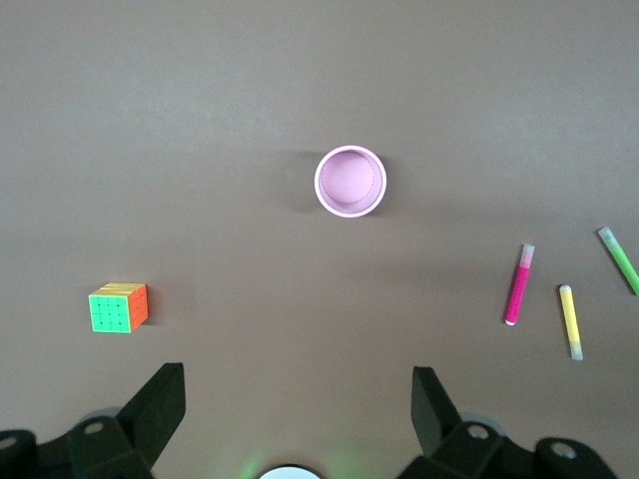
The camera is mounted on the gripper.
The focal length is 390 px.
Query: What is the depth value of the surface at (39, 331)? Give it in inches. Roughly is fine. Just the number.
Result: 26
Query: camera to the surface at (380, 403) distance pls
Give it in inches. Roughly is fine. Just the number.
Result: 26
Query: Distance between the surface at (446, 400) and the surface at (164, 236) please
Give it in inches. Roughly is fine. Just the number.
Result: 22
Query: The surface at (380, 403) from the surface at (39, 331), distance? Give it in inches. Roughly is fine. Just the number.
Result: 23
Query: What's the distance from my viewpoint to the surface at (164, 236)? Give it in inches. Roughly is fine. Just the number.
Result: 24
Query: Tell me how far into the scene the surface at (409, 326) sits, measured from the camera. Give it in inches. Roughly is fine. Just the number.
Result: 25
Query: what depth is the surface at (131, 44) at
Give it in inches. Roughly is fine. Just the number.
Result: 21
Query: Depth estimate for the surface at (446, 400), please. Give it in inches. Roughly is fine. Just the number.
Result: 5
